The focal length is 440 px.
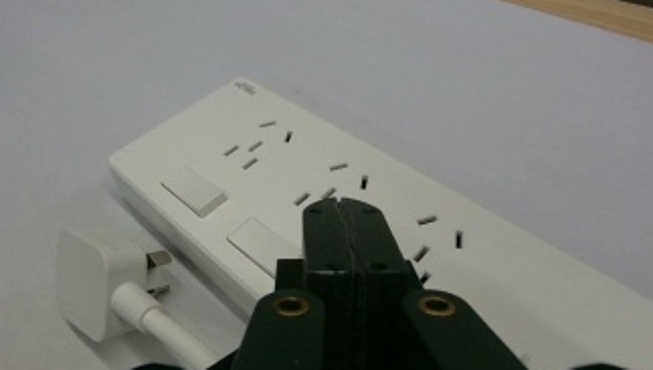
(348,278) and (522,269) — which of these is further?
(522,269)

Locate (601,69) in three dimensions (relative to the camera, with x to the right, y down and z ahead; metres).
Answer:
(0.164, -0.069, 0.276)

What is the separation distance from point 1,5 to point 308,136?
0.34 metres

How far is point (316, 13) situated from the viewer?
33.1cm

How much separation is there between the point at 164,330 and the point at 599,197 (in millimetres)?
195

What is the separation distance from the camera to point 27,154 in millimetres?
232

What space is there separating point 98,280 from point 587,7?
0.41m

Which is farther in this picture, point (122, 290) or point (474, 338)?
point (122, 290)

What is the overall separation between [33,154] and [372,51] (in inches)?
8.38

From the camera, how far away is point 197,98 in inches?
10.39

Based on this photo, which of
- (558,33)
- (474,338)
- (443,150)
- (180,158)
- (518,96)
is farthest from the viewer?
(558,33)

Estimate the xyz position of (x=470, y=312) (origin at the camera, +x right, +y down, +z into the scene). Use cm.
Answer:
(2.3, 2.0, 7.1)

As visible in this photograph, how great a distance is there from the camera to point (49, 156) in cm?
23.1

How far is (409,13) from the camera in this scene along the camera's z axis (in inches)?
12.90

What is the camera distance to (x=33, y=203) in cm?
20.8

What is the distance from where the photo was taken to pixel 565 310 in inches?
5.64

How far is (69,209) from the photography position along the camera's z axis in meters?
0.20

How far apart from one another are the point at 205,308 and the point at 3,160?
0.15 meters

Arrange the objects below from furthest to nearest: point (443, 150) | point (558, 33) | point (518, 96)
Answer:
1. point (558, 33)
2. point (518, 96)
3. point (443, 150)

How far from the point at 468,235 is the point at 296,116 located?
9.6cm

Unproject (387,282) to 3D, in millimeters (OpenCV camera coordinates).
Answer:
(11, 18, 79)

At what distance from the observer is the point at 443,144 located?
233mm

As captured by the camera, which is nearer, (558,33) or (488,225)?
(488,225)
